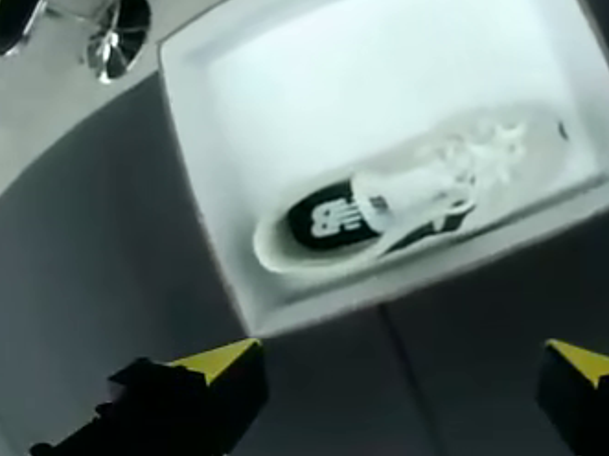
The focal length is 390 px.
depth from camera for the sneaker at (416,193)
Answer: 299 mm or so.
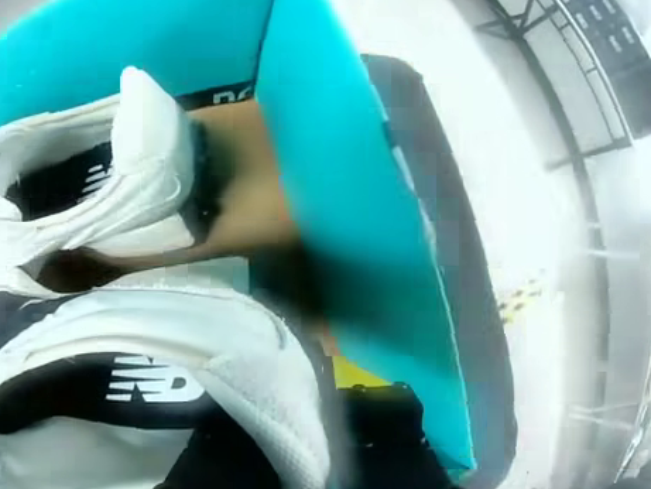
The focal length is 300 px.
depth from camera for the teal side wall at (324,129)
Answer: 141 mm or so.
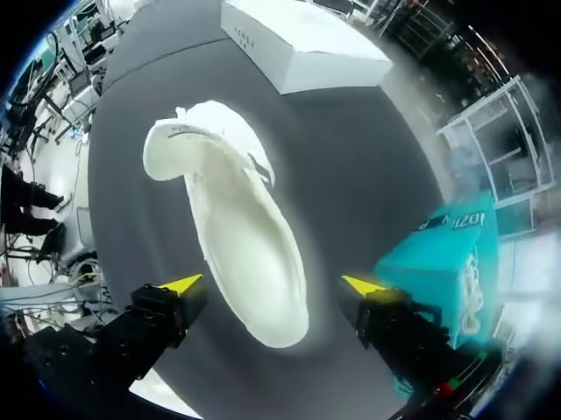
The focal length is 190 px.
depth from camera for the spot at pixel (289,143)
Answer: 269 mm or so.
